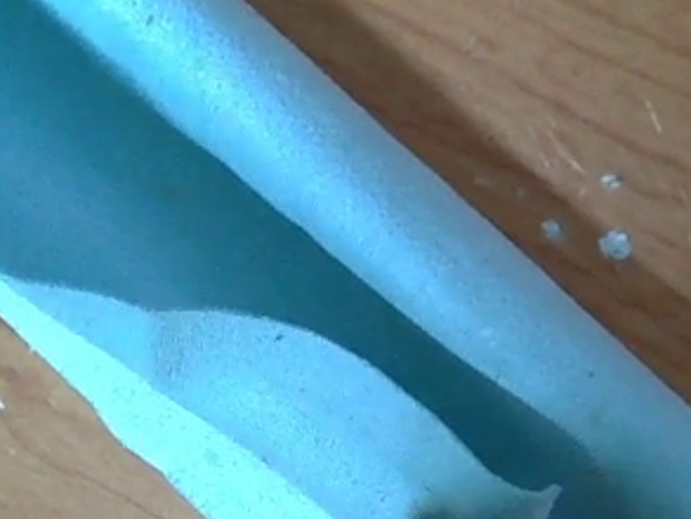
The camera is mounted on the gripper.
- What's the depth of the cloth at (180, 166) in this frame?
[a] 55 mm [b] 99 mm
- [b]
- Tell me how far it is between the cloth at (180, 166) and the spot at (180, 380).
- 23 mm.
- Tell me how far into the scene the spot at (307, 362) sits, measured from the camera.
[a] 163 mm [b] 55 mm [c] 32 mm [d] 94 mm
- [d]
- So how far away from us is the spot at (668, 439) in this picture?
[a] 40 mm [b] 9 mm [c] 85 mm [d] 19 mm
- [c]
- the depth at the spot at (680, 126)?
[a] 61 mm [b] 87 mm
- [b]
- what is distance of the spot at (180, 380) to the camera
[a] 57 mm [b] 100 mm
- [b]
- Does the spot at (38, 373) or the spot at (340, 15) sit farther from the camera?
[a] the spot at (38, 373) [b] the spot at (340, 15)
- [a]
